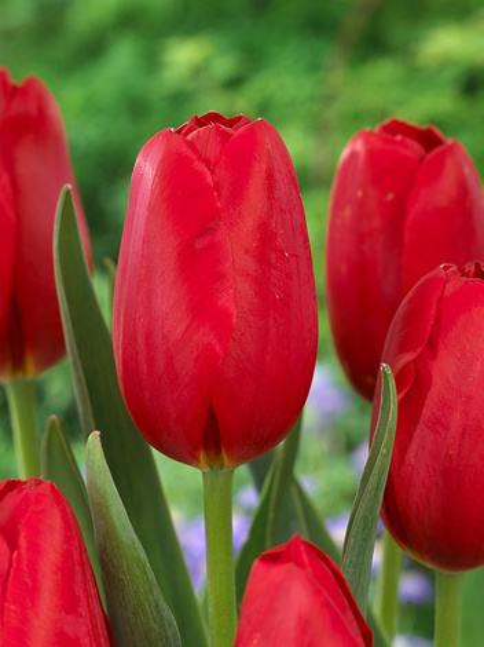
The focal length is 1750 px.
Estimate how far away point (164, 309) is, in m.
0.365
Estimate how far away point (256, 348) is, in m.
0.365
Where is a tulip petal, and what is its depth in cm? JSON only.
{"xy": [264, 296], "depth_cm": 36.3}
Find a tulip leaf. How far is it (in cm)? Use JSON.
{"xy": [371, 497], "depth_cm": 36.2}
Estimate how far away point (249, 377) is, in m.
0.366
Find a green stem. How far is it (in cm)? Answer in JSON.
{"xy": [389, 585], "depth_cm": 47.7}
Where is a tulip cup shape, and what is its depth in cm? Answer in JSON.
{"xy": [215, 292], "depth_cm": 36.3}
